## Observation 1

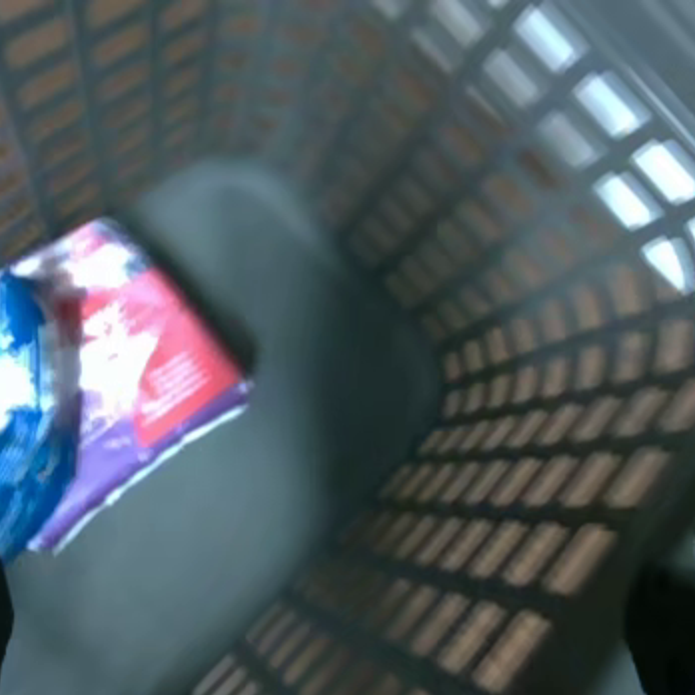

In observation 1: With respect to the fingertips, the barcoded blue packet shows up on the left side of the frame.
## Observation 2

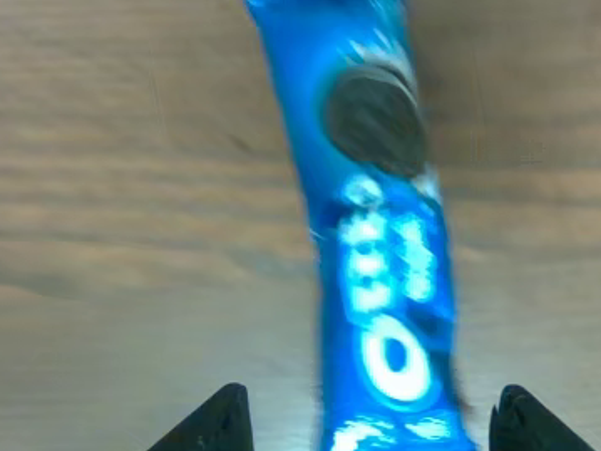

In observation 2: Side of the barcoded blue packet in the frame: right.
